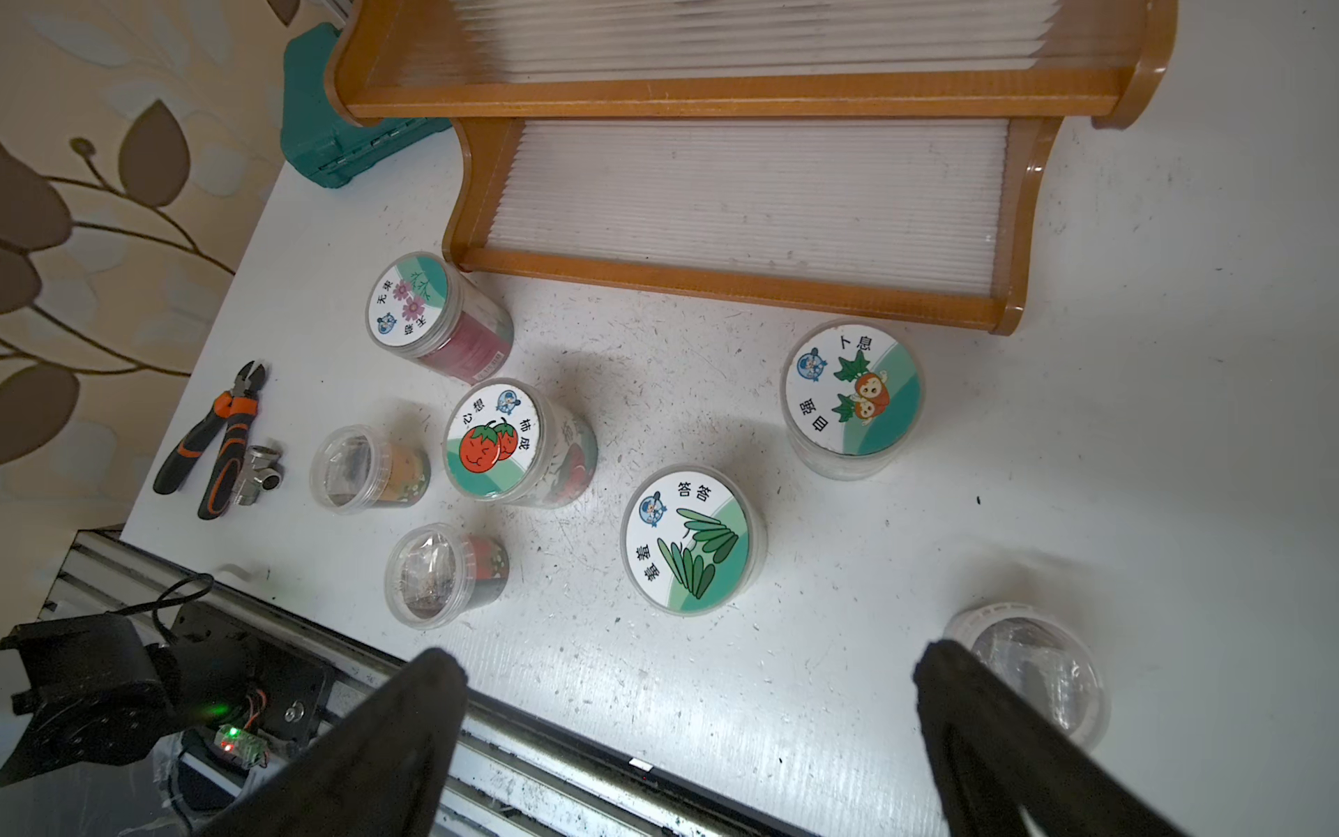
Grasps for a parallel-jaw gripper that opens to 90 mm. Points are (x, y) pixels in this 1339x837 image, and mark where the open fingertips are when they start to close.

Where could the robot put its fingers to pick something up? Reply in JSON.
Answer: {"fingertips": [[363, 529], [393, 421]]}

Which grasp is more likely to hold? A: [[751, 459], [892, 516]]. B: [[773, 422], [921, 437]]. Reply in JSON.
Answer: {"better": "B", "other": "slips"}

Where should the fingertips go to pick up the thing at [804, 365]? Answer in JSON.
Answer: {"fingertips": [[774, 393], [915, 441]]}

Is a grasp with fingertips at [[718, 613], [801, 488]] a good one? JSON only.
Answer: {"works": false, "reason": "finger_hits_object"}

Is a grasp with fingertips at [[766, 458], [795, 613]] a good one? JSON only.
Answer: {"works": false, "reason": "slips"}

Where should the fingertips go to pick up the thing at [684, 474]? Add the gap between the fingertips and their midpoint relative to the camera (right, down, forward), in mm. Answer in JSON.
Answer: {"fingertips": [[710, 463], [722, 617]], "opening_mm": 90, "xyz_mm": [24, 77, 304]}

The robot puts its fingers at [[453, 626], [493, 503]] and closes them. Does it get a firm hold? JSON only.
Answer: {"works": false, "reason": "blocked"}

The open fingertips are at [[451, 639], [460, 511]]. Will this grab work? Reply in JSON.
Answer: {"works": true}

